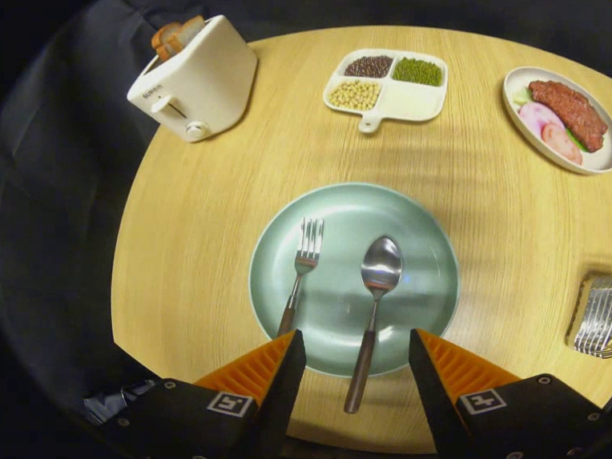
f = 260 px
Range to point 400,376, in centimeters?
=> 21.6 cm
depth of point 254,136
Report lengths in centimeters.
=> 34.7 cm
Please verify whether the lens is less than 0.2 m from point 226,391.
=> yes
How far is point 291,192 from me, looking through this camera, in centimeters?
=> 30.1 cm
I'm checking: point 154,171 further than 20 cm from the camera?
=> yes
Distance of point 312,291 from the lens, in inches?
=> 10.2 in
